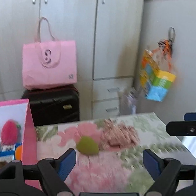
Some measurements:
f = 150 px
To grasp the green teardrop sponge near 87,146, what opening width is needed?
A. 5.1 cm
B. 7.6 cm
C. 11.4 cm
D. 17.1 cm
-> A
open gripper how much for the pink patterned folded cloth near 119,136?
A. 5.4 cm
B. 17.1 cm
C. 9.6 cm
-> C
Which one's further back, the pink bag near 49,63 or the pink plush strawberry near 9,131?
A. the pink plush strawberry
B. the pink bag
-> B
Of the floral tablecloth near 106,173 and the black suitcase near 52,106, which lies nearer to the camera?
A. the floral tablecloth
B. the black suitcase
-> A
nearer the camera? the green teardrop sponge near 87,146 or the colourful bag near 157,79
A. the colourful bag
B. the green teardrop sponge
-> B
